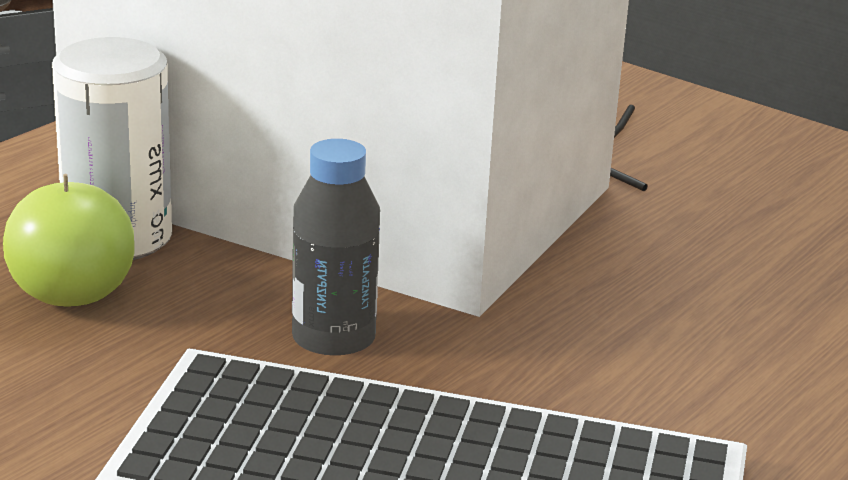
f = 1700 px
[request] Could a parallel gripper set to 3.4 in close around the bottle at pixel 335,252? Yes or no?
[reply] Yes
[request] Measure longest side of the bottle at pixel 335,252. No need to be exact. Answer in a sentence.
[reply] It's 5 in long.
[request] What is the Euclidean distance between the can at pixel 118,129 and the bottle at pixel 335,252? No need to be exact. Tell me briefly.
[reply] roughly 6 in
